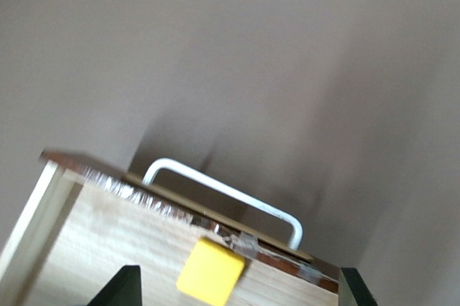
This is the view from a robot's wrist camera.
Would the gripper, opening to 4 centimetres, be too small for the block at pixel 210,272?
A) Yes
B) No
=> A
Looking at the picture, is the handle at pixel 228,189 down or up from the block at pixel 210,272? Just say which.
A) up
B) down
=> A
